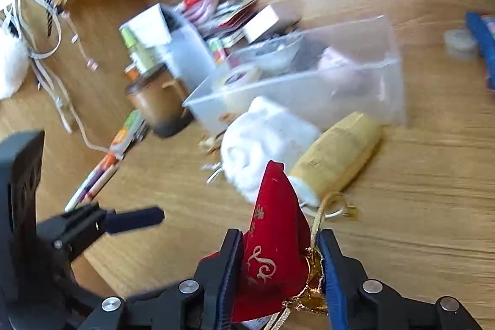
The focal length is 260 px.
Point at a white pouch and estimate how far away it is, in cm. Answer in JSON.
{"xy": [266, 133], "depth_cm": 23.4}
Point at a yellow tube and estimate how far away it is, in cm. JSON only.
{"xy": [339, 154], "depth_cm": 21.5}
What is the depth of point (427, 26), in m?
0.324
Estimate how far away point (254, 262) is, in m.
0.096
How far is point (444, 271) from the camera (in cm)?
13.8
